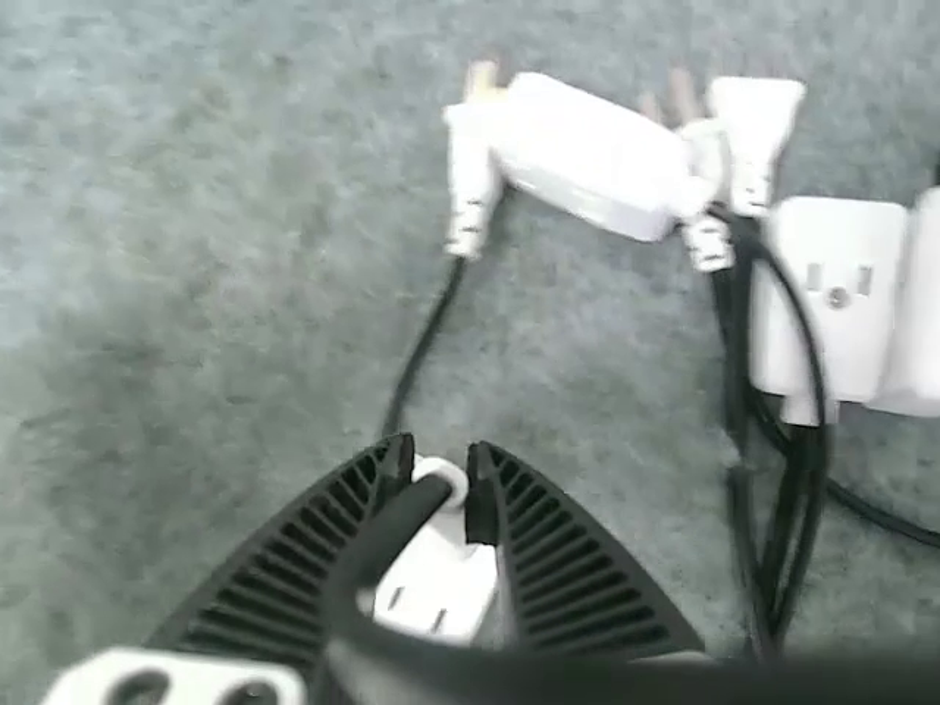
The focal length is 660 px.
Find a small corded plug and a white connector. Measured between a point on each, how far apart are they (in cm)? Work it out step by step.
Small corded plug: at (475, 175), depth ≈ 18.3 cm
White connector: at (755, 109), depth ≈ 18.1 cm
Difference in the image plane ≈ 7.8 cm
Depth difference = 18.3 − 18.1 = 0.2 cm
Straight-line distance = √(difference in the image plane² + depth difference²) = √(7.8² + 0.2²) = 7.8 cm
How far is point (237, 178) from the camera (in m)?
0.204
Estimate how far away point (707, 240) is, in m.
0.177
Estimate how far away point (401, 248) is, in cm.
19.6
